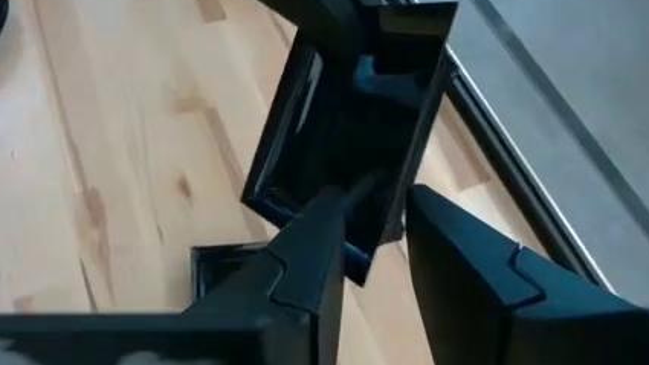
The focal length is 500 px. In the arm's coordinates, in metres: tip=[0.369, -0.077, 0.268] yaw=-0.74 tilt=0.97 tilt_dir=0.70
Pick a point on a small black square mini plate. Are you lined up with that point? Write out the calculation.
Small black square mini plate: pixel (351, 113)
Spot straight below the gripper: (384, 216)
Error right in the image ≈ -0.006 m
Error up in the image ≈ 0.031 m
Image right, in the arm's axes = (cos(yaw), sin(yaw)) = (cos(-0.74), sin(-0.74)) = (0.738, -0.674)
Image up, in the arm's axes = (-sin(yaw), cos(yaw)) = (0.674, 0.738)
Move = error right · image right + error up · image up = -0.006 · (0.738, -0.674) + 0.031 · (0.674, 0.738) = (0.016, 0.027) m
Target = tip + move = (0.369, -0.077) + (0.016, 0.027) = (0.385, -0.050) m
Distance to move = √(0.016² + 0.027²) = 0.031 m
Lined up (within 0.02 m)? 0.031 ≥ 0.02, so no
